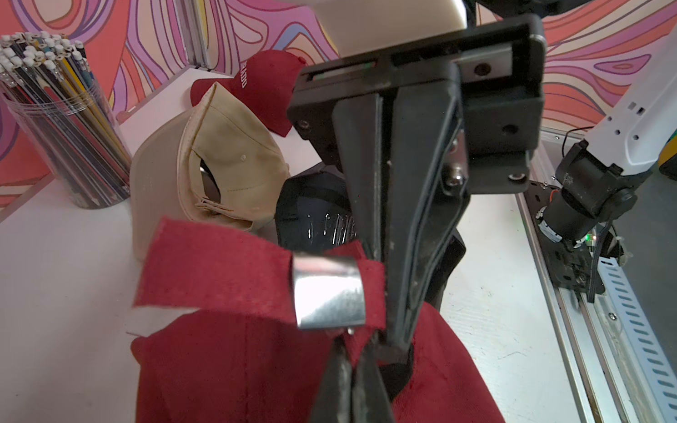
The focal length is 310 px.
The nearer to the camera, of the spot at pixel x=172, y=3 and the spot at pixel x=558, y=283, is the spot at pixel x=558, y=283.
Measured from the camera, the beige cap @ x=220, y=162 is 0.436 m away.
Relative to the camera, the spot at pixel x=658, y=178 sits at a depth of 0.588 m.
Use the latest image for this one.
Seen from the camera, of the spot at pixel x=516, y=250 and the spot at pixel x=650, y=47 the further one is the spot at pixel x=650, y=47.
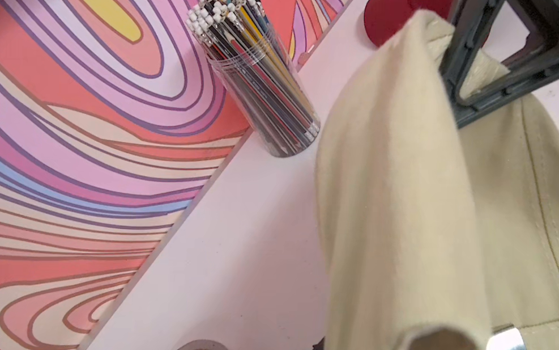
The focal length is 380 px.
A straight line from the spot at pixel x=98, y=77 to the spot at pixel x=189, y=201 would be 0.191 m long.
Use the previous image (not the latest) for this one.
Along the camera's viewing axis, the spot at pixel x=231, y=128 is 0.435 m out.
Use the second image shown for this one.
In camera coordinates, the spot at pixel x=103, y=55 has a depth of 0.486 m.
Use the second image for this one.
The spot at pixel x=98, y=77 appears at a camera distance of 0.487 m.
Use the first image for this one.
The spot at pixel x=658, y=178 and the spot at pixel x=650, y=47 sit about 0.240 m from each other.
